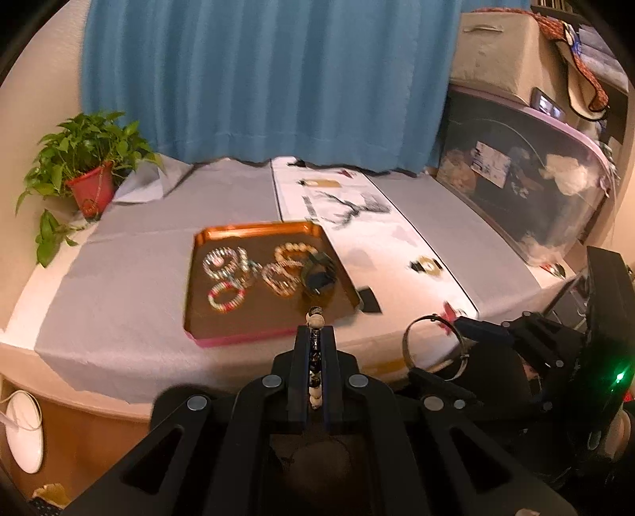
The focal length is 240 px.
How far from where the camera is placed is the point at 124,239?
1.382 ft

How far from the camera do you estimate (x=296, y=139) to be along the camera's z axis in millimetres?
757

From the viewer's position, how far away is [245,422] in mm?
55

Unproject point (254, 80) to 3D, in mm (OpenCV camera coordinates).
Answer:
(-181, -561, 552)

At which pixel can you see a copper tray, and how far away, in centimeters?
(254, 230), 47.7 centimeters

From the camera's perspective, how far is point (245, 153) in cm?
72.1

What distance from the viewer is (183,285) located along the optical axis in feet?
1.171

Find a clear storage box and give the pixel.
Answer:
(524, 191)

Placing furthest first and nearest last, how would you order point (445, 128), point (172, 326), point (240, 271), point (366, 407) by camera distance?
1. point (445, 128)
2. point (240, 271)
3. point (172, 326)
4. point (366, 407)

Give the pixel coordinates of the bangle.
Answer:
(405,341)

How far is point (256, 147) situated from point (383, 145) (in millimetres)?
418

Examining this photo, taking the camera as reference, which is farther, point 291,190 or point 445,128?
point 445,128

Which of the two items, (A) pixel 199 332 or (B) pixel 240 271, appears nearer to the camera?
(A) pixel 199 332

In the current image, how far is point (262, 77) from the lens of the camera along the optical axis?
1.780 ft

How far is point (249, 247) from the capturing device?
44.5cm

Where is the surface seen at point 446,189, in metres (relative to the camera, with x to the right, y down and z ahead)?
(0.536, -0.329, 0.862)

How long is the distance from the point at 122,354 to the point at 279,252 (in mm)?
317

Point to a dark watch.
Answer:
(318, 273)

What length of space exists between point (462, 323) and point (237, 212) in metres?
0.500

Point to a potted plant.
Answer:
(89, 167)

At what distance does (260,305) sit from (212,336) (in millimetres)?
86

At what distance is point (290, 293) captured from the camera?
1.224ft
